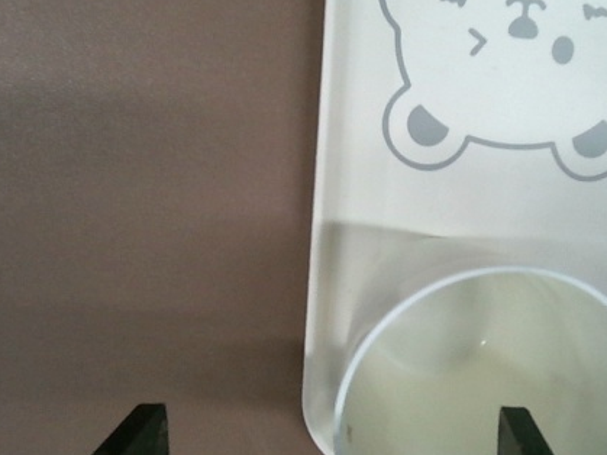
Which side edge, left or right, could the cup reach with the shorter sideways trip?
(A) left
(B) right
B
After flipping this image so left swaps with right, is the cup on the left or right?
(A) right
(B) left
B
Which side edge of the frame is the tray at (574, 73) closest to: left or right?
(A) right
(B) left
A
